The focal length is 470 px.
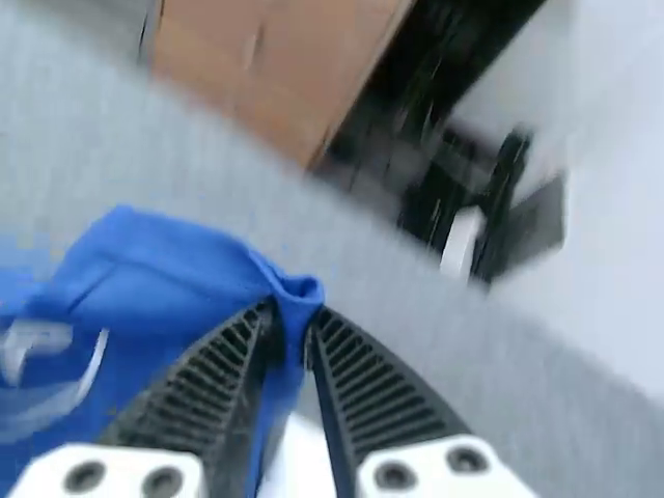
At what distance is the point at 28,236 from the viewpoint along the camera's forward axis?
0.32m

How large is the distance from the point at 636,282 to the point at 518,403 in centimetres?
54.5

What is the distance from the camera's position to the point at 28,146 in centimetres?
35.4

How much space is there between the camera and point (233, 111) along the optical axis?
3.715 feet

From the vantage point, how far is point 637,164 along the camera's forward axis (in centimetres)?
95.0

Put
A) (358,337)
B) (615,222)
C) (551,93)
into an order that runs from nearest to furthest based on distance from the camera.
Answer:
(358,337) < (615,222) < (551,93)

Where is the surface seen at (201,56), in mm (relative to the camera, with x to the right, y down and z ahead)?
(-269, -404, 1025)

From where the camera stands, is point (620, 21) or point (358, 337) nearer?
point (358, 337)

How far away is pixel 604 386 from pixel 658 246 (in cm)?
48.8

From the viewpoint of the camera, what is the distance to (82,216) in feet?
1.12

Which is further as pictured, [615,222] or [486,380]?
[615,222]

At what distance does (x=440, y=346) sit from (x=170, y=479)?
1.118 ft

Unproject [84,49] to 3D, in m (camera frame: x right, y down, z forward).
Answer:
(-0.212, -0.170, 0.416)

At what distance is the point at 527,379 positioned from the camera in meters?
0.40

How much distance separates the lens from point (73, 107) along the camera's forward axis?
0.38 meters

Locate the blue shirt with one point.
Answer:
(156, 269)

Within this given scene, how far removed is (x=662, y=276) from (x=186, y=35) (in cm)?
98.9

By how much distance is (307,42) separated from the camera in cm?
92.7
